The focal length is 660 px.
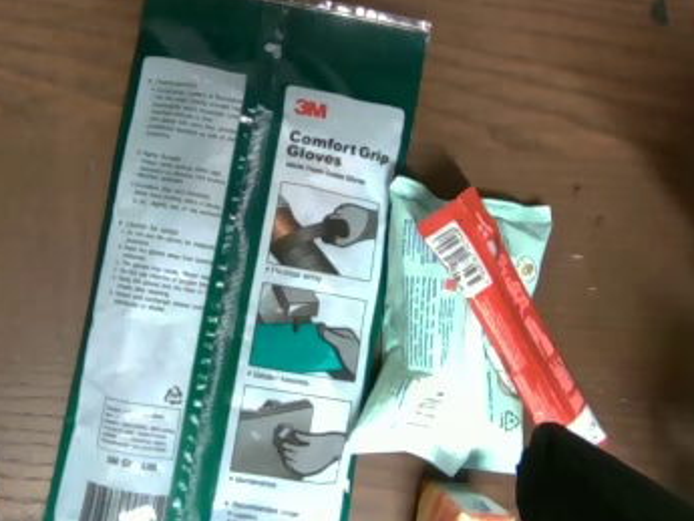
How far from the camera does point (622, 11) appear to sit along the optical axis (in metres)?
0.36

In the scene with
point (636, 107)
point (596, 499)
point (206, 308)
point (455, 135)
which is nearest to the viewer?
point (596, 499)

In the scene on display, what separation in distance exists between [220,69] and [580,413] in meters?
0.23

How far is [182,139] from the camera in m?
0.29

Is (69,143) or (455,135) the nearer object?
(69,143)

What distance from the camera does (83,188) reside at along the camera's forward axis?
0.29 metres

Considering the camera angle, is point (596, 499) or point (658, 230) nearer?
point (596, 499)

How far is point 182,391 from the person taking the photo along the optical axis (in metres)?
0.29

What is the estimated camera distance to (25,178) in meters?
0.29

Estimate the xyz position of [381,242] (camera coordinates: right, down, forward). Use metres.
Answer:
(0.015, -0.009, 0.315)

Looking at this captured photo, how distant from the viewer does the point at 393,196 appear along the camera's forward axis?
0.32m

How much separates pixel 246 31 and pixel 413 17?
0.09m

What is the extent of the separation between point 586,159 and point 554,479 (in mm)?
294

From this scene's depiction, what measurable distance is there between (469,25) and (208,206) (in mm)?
166

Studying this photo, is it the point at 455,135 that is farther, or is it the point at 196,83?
the point at 455,135

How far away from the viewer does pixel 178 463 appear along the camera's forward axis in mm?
285

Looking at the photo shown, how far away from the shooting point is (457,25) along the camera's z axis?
34.1 cm

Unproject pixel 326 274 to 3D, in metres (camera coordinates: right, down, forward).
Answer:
(-0.011, 0.006, 0.307)

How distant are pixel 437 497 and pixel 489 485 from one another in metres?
0.04

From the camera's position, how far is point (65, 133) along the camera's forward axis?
0.958ft

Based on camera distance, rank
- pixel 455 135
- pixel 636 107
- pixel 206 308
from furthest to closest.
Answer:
pixel 636 107 → pixel 455 135 → pixel 206 308

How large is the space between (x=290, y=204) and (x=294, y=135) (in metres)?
0.03

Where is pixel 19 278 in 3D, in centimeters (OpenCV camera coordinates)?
(-15.2, 0.9, 28.5)
